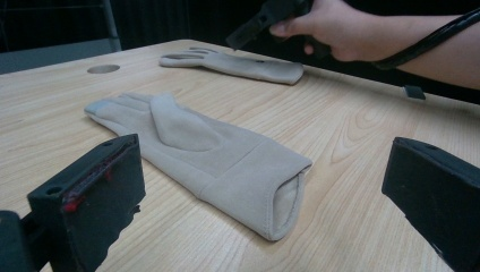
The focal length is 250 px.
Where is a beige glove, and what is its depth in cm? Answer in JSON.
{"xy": [279, 71], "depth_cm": 37.5}
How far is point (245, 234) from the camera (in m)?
0.151
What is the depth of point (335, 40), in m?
0.326
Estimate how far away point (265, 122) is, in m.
0.267
